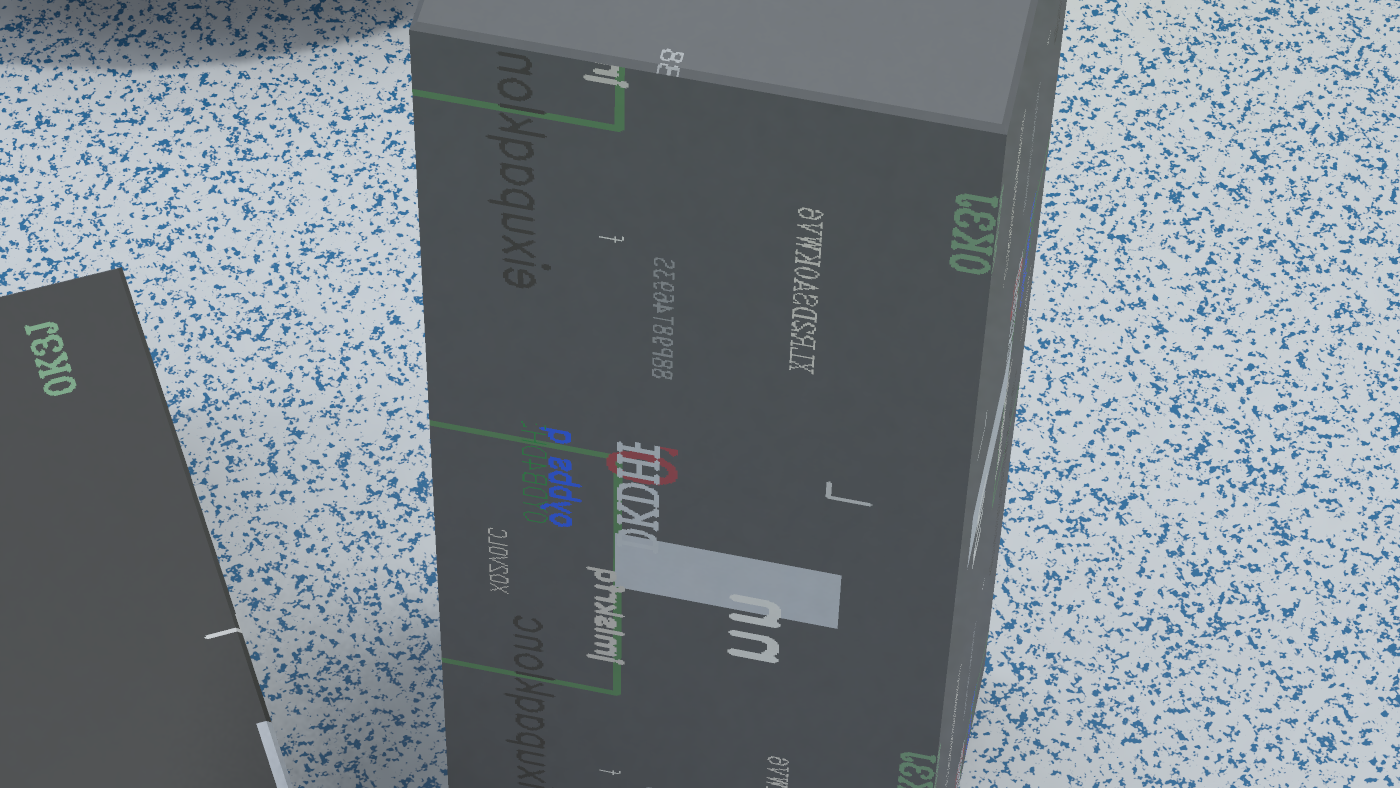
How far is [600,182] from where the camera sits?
0.535m

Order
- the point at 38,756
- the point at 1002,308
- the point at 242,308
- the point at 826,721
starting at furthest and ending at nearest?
the point at 242,308 > the point at 38,756 > the point at 826,721 > the point at 1002,308

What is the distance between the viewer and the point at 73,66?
2.610 feet

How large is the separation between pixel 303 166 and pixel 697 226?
25.5cm

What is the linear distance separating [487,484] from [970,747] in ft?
0.485

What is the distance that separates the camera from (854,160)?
1.710 feet

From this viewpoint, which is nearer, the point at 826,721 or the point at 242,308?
the point at 826,721

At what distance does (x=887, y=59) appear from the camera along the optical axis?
1.698 feet

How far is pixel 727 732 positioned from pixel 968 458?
0.263 ft

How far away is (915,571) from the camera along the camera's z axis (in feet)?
1.916

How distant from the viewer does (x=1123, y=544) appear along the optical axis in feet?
2.413

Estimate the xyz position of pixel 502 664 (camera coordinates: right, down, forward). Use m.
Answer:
(-0.028, 0.038, 0.623)

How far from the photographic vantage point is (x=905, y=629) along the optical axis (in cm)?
59.5

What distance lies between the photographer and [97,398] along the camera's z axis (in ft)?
2.298

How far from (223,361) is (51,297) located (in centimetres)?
5.0

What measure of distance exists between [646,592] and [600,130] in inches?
3.74

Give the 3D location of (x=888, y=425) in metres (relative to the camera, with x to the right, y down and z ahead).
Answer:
(0.024, 0.004, 0.560)

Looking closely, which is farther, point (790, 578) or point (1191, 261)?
point (1191, 261)

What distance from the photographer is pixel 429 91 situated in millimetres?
528

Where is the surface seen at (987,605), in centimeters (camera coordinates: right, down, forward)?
(4.5, 3.3, 68.8)

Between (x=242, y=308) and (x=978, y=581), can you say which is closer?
(x=978, y=581)

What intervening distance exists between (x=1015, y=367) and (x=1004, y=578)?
3.97 inches

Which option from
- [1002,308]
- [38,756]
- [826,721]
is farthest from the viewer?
[38,756]
